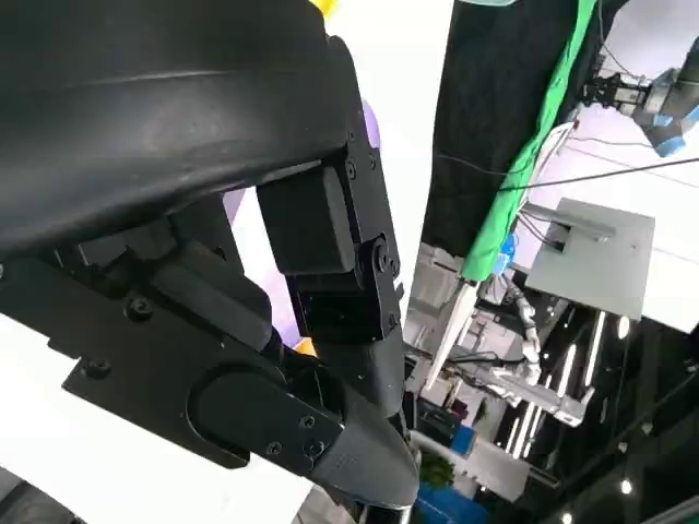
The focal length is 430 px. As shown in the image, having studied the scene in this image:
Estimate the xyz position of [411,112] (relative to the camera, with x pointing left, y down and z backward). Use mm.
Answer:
(-64, -173, -490)

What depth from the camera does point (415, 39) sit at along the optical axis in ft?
1.389

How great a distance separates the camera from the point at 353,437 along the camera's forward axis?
8.6cm

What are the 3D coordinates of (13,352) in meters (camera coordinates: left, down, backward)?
(0.147, 0.038, -0.183)

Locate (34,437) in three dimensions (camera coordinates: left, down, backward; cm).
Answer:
(15.3, 8.3, -20.3)

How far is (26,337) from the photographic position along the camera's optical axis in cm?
18.6

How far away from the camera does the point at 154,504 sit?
1.013 feet

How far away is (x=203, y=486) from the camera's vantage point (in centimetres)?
36.3

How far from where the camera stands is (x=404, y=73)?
1.419 feet

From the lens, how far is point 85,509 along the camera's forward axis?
9.72 inches

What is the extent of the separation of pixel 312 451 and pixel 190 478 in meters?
0.317

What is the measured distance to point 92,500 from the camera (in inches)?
9.77

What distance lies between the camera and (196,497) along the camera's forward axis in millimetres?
359
